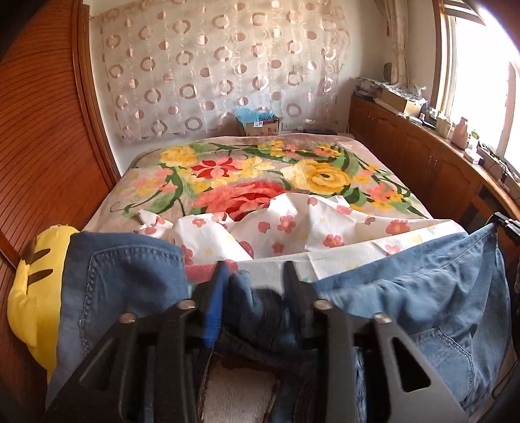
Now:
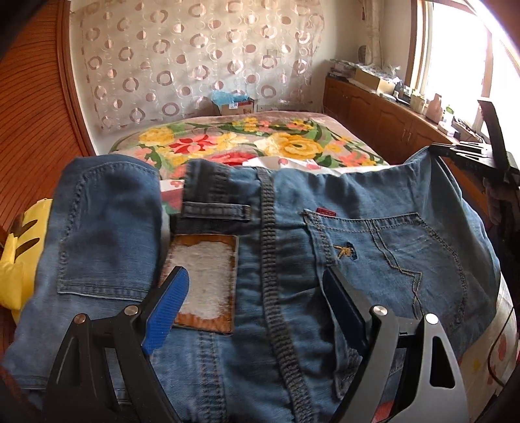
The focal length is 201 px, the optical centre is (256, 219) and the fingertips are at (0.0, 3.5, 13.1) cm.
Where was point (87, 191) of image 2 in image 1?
[101, 275]
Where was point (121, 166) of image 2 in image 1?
[138, 253]
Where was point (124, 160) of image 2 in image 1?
[141, 243]
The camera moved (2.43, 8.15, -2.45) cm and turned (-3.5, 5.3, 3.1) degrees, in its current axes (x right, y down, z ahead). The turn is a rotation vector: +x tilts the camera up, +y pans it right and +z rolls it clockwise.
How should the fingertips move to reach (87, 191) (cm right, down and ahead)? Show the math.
Same point in image 1: (101, 275)
Lens distortion: too large to triangulate
Estimated depth ~ 15.6 cm
Right of the camera ~ -17.9 cm
Down from the camera ~ -3.0 cm
Offset = (right, down, depth) - fingertips = (-17.9, -3.0, 15.6) - (0.0, 3.5, 13.1) = (-17.9, -6.5, 2.5) cm
Would the fingertips close on that exact spot? no
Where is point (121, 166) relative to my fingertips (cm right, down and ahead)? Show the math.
Same point in image 1: (138, 253)
Lens distortion: too large to triangulate
Estimated depth ~ 17.2 cm
Right of the camera ~ -14.2 cm
Down from the camera ~ -5.6 cm
Offset = (right, down, depth) - fingertips = (-14.2, -5.6, 17.2) - (0.0, 3.5, 13.1) = (-14.2, -9.1, 4.1) cm
Would the fingertips close on that exact spot? no
